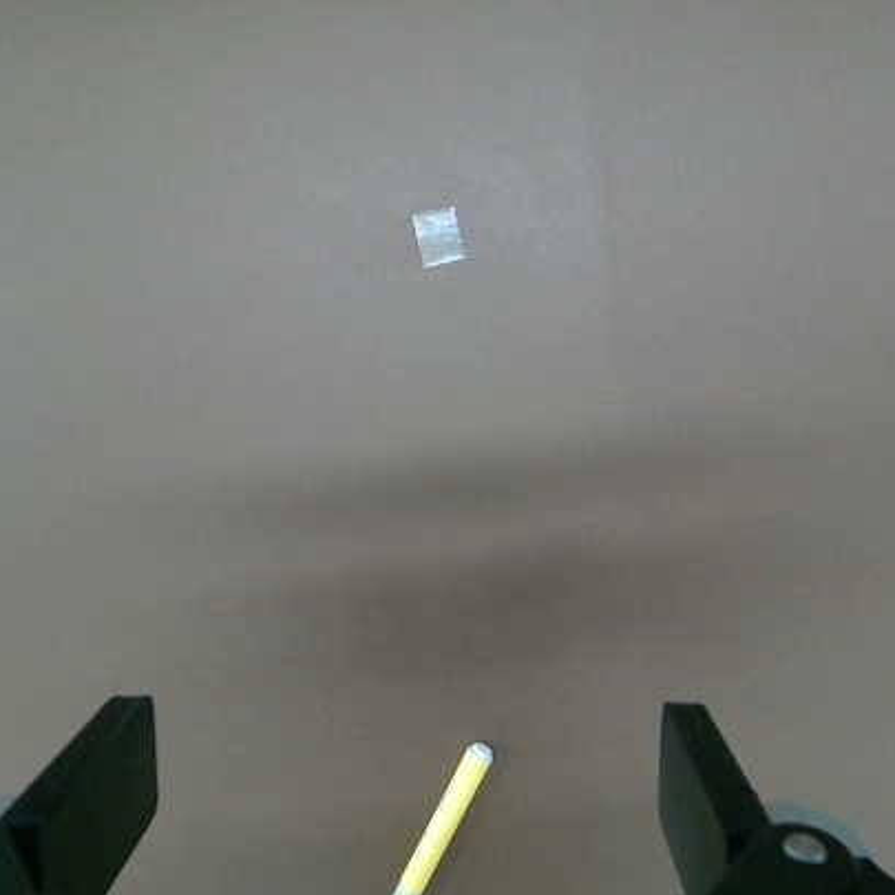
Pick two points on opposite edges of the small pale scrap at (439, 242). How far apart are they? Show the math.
Actual span ≈ 2.9 cm
Edge pixels: (433, 212), (444, 263)
Span in the image = √((444 - 433)² + (263 - 212)²) = 52 px
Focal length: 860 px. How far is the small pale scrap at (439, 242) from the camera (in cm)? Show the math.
Distance = focal length · actual span / span in the image = 860 · 2.9 / 52 = 48.0 cm
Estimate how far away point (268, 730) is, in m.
0.51
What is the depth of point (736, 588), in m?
0.49
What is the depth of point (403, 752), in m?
0.51
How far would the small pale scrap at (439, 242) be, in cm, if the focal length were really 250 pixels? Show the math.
Distance = focal length · actual span / span in the image = 250 · 2.9 / 52 = 13.9 cm
